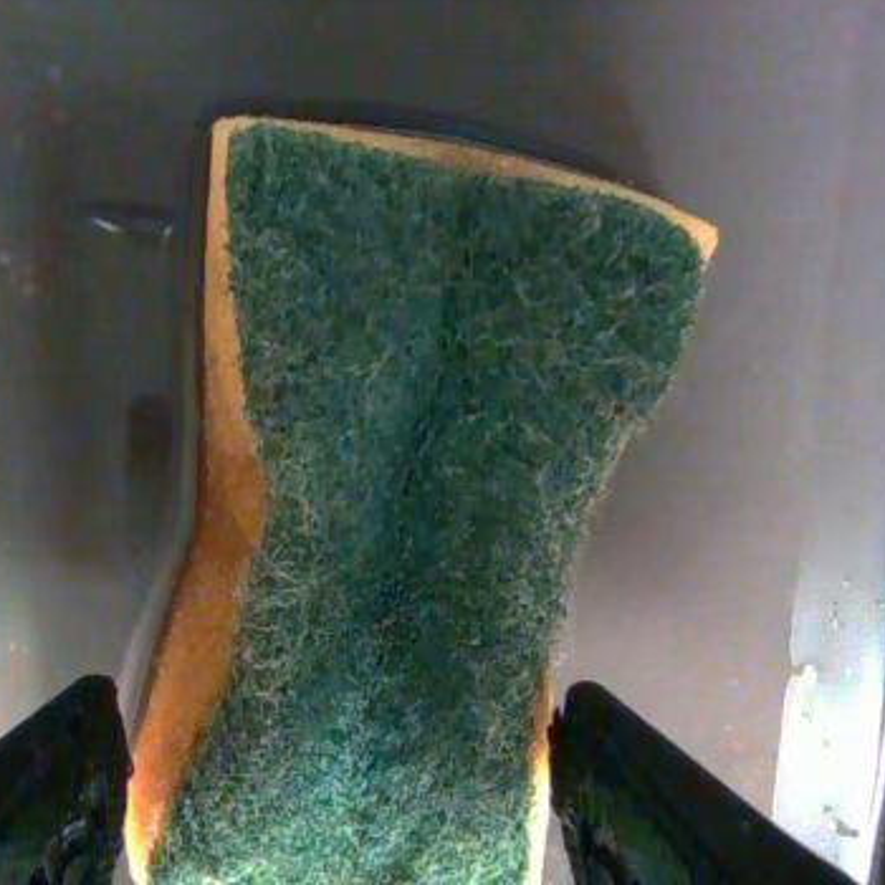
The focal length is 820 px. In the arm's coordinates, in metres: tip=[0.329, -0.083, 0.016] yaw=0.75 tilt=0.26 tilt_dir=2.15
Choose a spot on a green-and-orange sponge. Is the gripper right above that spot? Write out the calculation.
Green-and-orange sponge: pixel (410, 484)
Spot straight below the gripper: (330, 720)
Offset right in the picture ≈ 0.009 m
Offset up in the picture ≈ 0.029 m
Picture right, in the arm's axes = (cos(yaw), sin(yaw)) = (cos(0.75), sin(0.75)) = (0.732, 0.682)
Picture up, in the arm's axes = (-sin(yaw), cos(yaw)) = (-0.682, 0.732)
Move = offset right × picture right + offset up × picture up = 0.009 × (0.732, 0.682) + 0.029 × (-0.682, 0.732) = (-0.013, 0.027) m
Goal = tip + move = (0.329, -0.083) + (-0.013, 0.027) = (0.316, -0.056) m
Length of the move = √((-0.013)² + 0.027²) = 0.030 m
Lined up (within 0.02 m)? 0.030 ≥ 0.02, so no
